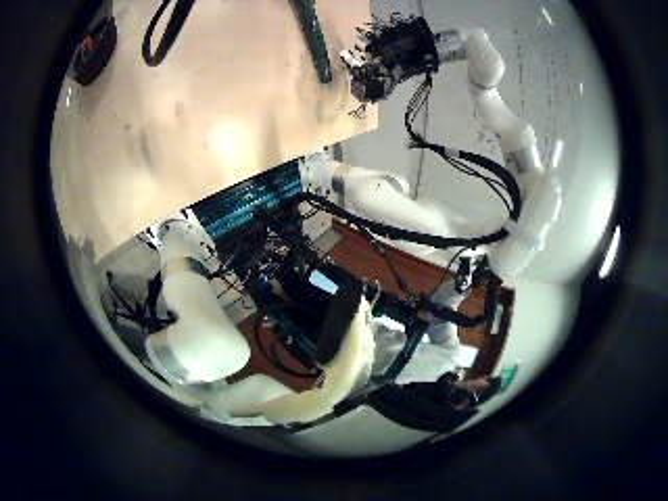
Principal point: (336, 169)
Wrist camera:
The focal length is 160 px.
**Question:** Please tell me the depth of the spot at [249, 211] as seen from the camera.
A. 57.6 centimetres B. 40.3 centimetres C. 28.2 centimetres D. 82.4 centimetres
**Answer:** B

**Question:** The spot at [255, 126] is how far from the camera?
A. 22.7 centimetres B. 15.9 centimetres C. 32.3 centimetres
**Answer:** C

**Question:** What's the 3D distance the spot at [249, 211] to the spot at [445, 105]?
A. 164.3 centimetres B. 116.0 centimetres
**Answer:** B

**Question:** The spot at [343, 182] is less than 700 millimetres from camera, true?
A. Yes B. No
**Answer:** A

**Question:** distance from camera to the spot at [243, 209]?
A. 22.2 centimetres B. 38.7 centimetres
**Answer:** B

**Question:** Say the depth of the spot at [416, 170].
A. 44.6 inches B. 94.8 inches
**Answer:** A

